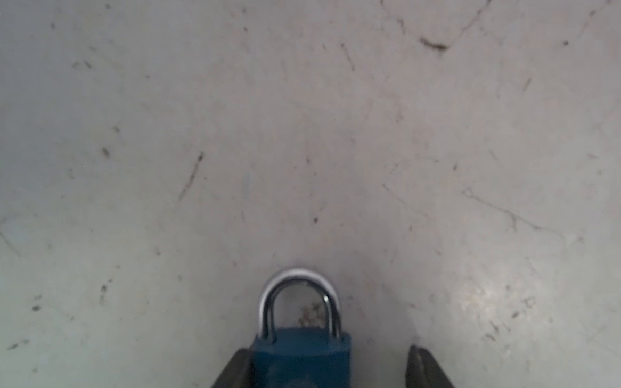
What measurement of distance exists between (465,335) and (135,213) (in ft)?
0.300

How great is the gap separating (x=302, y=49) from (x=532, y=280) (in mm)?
79

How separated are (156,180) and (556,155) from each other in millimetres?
100

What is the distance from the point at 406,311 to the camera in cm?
9.5

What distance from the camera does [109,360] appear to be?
4.29 inches

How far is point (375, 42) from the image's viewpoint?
8.2 cm

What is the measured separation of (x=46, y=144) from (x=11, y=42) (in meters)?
0.024

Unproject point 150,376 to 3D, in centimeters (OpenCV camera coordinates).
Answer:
(-4.4, 4.7, 10.9)

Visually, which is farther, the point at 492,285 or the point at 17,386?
the point at 17,386

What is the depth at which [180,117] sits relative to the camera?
0.091 metres

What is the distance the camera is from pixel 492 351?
95 mm

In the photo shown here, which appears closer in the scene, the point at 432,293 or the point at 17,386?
the point at 432,293

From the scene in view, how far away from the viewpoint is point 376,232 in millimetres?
92

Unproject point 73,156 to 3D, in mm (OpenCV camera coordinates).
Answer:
(-60, -10, 97)

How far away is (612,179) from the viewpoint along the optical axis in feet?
0.268

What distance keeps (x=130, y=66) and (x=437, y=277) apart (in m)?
0.091

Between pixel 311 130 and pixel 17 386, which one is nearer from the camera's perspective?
pixel 311 130

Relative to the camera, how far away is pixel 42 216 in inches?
4.01

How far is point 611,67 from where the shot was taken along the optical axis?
7.6 cm

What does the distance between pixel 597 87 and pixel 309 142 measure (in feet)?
0.226

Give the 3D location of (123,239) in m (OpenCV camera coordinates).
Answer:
(-0.049, 0.011, 0.100)
